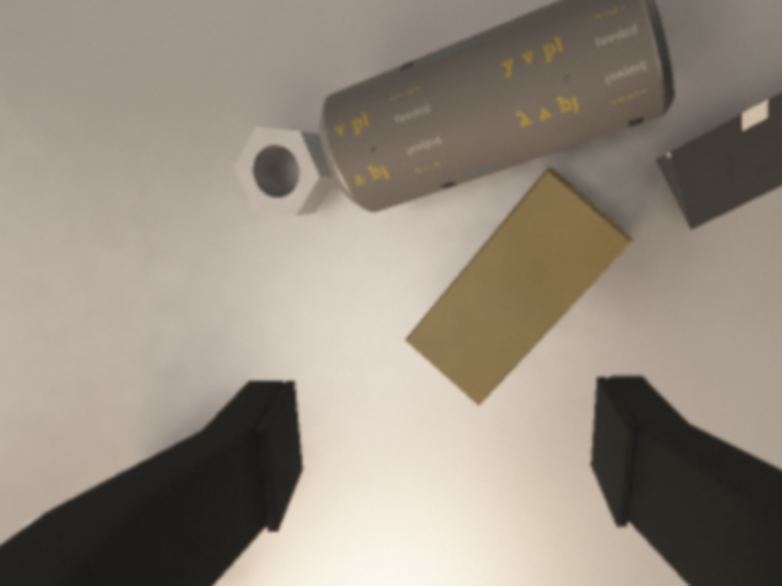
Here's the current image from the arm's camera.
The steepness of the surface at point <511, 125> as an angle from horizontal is 32 degrees.
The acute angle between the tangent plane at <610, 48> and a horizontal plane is 3 degrees.
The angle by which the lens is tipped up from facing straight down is 22 degrees.
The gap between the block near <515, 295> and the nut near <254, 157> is 77 mm.
